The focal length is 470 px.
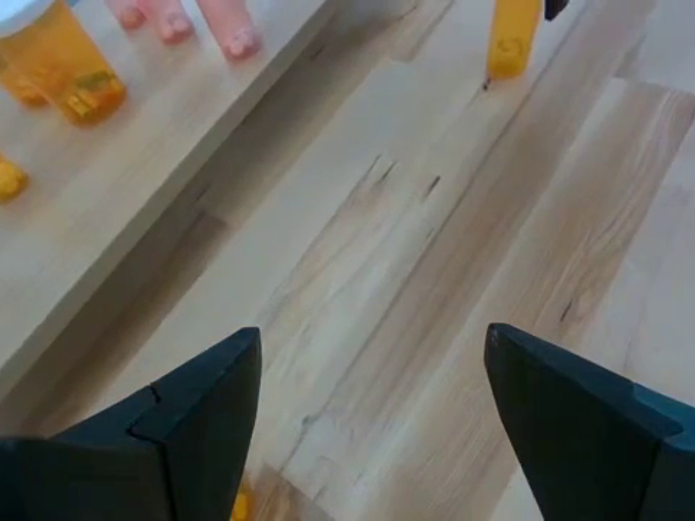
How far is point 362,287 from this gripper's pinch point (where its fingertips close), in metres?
0.122

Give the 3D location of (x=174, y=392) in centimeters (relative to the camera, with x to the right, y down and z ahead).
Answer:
(-2.6, 2.0, 7.0)

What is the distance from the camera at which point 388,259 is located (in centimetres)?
23.6

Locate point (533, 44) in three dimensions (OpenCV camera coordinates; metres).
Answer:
(0.112, -0.130, 0.287)

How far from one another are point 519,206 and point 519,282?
0.139ft

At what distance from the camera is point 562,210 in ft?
0.751

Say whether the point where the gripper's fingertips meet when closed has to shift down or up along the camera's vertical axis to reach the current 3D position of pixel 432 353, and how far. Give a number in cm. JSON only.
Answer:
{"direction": "down", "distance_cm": 2.1}

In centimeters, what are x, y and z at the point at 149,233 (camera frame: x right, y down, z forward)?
(-11.9, -1.6, 27.7)

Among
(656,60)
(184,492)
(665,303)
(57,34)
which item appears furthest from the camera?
(656,60)

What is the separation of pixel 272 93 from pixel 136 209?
0.137m

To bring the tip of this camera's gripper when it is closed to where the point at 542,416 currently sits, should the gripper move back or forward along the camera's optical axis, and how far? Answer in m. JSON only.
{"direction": "back", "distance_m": 0.027}

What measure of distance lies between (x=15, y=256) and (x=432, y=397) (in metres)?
0.212

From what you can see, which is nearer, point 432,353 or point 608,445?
point 608,445

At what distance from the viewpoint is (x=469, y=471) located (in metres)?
0.183

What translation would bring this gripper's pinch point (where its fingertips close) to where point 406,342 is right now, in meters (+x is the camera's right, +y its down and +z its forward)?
(0.021, 0.017, 0.104)

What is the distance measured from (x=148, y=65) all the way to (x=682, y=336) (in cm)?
31.0

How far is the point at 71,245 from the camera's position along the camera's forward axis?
0.221 meters

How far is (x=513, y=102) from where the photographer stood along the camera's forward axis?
0.268m

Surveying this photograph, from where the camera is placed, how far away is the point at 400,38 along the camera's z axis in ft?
1.034

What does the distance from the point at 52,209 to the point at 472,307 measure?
0.710ft

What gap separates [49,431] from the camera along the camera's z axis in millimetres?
227

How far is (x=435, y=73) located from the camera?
0.958 ft

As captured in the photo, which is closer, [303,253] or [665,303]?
[665,303]

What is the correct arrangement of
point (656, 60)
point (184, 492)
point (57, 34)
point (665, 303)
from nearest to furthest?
1. point (184, 492)
2. point (665, 303)
3. point (57, 34)
4. point (656, 60)

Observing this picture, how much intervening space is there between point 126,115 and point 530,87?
0.230 metres

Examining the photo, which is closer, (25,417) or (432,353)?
(432,353)

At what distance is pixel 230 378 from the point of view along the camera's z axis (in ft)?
0.267
